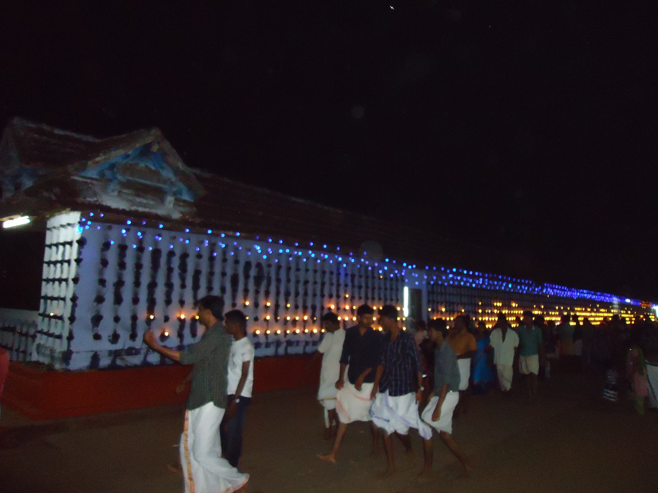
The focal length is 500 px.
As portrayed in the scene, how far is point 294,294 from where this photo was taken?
1107 centimetres

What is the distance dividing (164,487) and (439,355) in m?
3.35

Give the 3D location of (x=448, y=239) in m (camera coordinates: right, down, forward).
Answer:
(4.28, -0.24, 18.02)

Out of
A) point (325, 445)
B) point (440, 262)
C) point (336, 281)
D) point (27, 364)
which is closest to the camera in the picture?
point (325, 445)

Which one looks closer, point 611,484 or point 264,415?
point 611,484

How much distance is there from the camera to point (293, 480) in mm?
5582

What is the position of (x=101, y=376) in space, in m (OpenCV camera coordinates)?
(-3.54, 2.03, 7.79)

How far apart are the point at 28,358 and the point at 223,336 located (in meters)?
6.11

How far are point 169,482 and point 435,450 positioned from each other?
3.65 metres

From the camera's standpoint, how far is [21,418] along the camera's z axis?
740 cm

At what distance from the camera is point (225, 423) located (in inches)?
197

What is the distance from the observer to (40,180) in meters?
7.76

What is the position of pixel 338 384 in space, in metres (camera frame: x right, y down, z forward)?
(0.12, 1.77, 6.41)

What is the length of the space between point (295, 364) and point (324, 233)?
3.17m

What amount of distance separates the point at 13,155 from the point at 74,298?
2.74 metres

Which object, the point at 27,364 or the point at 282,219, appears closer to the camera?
the point at 27,364

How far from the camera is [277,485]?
17.8 ft

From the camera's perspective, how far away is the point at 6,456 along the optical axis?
5941 mm

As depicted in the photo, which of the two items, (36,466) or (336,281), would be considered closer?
(36,466)

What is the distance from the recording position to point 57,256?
839cm

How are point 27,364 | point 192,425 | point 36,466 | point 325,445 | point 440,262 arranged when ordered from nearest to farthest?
point 192,425 → point 36,466 → point 325,445 → point 27,364 → point 440,262

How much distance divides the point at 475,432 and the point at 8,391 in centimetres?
775

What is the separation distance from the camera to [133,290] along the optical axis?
841 centimetres
